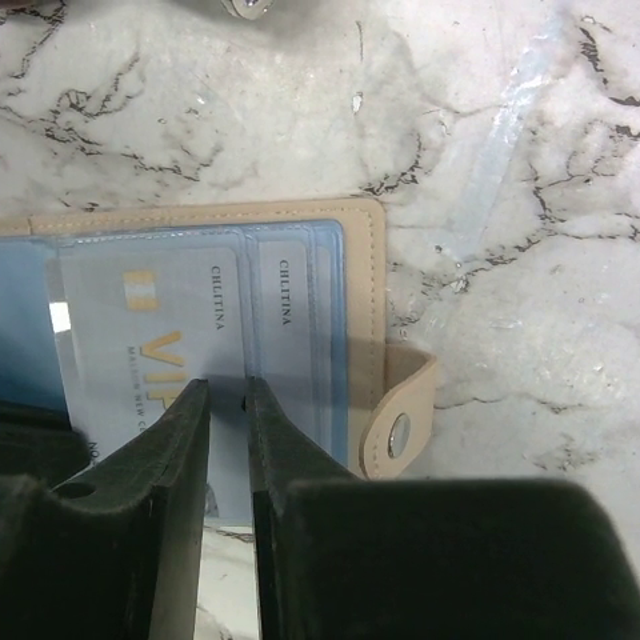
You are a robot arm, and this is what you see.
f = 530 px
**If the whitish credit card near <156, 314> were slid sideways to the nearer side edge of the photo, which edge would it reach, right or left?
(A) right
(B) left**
B

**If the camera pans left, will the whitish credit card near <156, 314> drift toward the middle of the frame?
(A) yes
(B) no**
A

